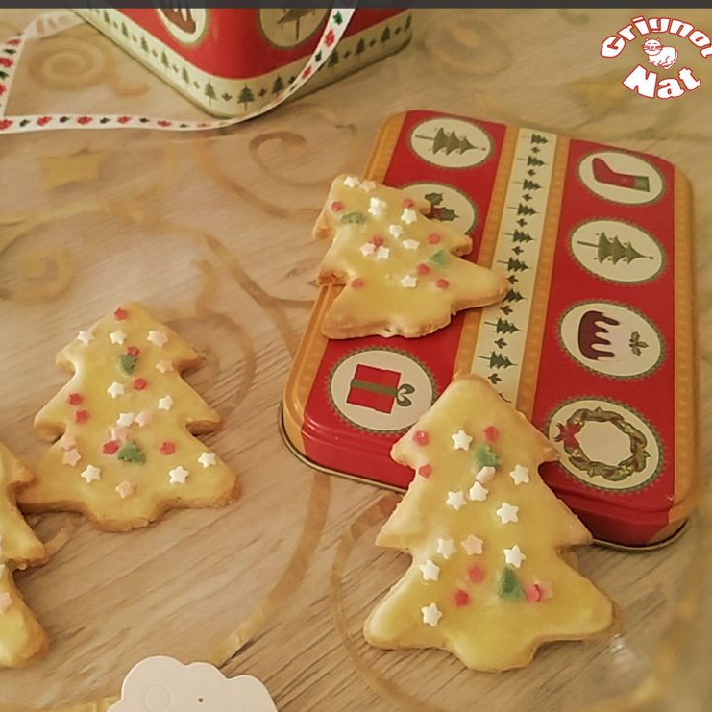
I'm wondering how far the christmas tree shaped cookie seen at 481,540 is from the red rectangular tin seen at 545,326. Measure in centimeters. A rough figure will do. 8 centimeters
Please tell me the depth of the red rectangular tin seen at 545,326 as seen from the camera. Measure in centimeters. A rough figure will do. 46 centimeters
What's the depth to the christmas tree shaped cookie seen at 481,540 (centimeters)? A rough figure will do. 42 centimeters
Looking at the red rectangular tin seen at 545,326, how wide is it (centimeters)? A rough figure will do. 14 centimeters
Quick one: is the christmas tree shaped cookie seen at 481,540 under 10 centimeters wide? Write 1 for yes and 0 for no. 1
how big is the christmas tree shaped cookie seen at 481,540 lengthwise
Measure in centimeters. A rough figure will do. 9 centimeters
